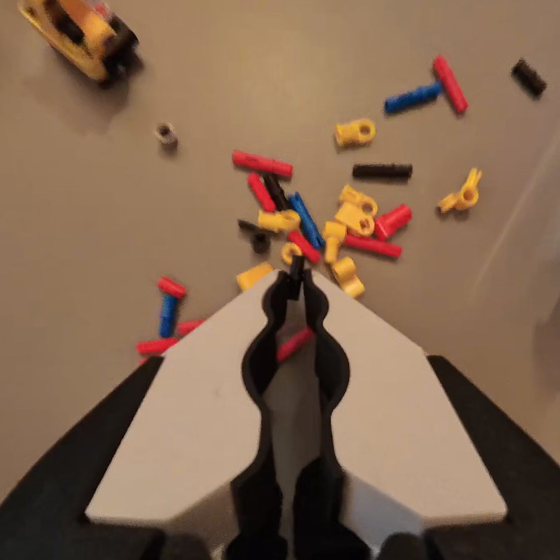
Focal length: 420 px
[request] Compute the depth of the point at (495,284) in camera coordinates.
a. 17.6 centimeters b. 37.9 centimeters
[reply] a
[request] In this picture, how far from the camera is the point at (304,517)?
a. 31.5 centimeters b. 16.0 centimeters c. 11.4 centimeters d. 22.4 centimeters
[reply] b
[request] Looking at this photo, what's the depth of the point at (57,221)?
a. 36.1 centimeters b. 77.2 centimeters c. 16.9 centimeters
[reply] c
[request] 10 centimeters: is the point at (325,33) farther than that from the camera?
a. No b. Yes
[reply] b
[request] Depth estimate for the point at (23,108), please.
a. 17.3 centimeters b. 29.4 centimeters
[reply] a
